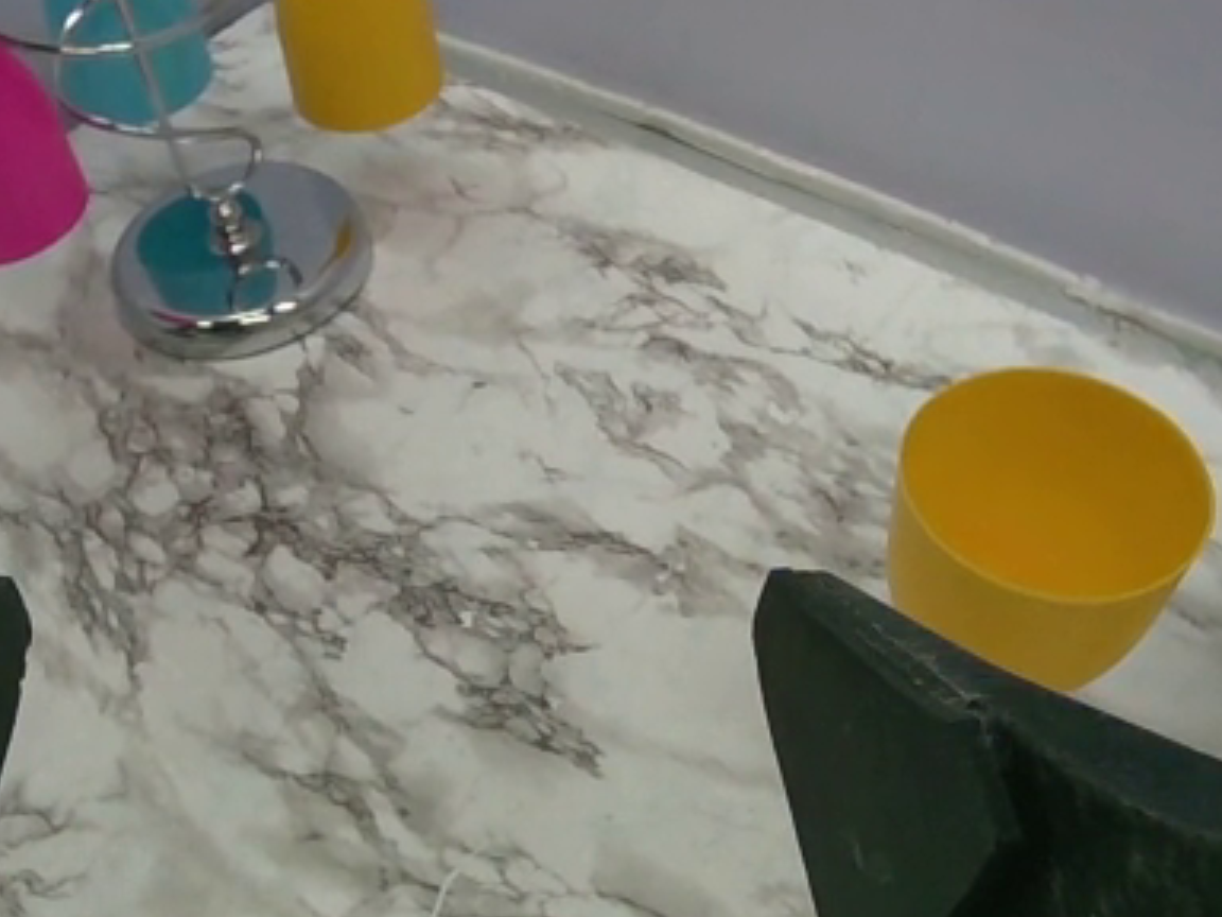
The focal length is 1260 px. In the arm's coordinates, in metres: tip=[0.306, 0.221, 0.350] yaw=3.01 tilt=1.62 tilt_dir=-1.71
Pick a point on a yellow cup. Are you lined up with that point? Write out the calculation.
Yellow cup: pixel (1058, 507)
Where the gripper would land if lowered vertically: below the picture
Error right in the picture ≈ 0.179 m
Error up in the picture ≈ 0.162 m
Picture right, in the arm's axes = (cos(yaw), sin(yaw)) = (cos(3.01), sin(3.01)) = (-0.991, 0.131)
Picture up, in the arm's axes = (-sin(yaw), cos(yaw)) = (-0.131, -0.991)
Move = error right × picture right + error up × picture up = 0.179 × (-0.991, 0.131) + 0.162 × (-0.131, -0.991) = (-0.199, -0.137) m
Target = tip + move = (0.306, 0.221) + (-0.199, -0.137) = (0.107, 0.084) m
Distance to move = √((-0.199)² + (-0.137)²) = 0.242 m
Lined up (within 0.02 m)? 0.242 ≥ 0.02, so no
